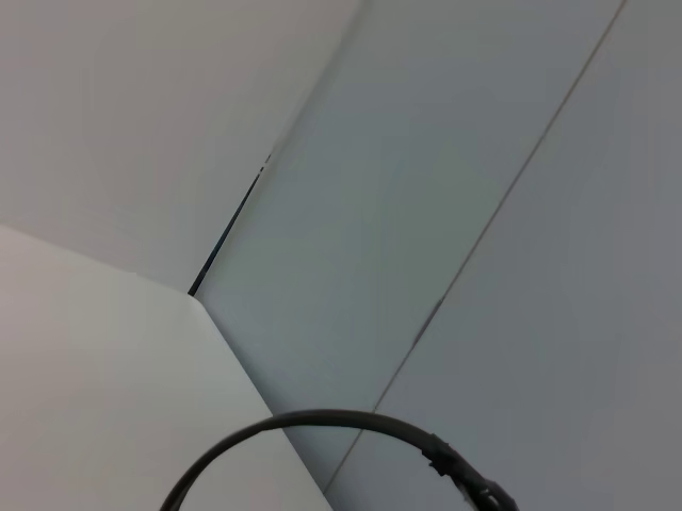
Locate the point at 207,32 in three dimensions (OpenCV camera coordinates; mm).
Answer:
(-162, -258, 747)

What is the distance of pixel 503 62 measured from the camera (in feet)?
2.013

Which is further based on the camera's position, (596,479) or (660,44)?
(660,44)

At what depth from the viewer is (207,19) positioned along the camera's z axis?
74.1cm

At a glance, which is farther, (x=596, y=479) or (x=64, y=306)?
(x=64, y=306)

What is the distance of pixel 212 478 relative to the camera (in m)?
0.497

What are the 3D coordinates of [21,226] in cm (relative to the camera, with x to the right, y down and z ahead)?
(-37.0, -3.5, 73.9)

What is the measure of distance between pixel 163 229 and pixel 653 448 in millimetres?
615

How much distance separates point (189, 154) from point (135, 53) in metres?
0.132

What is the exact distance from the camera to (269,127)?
2.729 feet

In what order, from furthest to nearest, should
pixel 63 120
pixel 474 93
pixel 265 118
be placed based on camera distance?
pixel 265 118 > pixel 63 120 > pixel 474 93

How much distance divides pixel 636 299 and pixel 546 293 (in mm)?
69

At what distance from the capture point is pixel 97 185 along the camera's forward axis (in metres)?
0.760

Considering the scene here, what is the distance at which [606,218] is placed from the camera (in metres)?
0.481

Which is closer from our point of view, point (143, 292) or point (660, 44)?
point (660, 44)

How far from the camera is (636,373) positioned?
42.6 cm

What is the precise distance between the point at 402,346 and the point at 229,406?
181 mm

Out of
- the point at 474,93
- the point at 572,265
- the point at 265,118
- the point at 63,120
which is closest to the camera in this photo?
the point at 572,265

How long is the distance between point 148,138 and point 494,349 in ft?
1.584

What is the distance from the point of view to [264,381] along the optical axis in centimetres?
71.1

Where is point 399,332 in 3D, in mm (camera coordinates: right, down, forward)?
(47, 70, 592)

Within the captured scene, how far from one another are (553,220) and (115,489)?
0.372m

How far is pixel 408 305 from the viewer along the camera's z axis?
1.951 ft
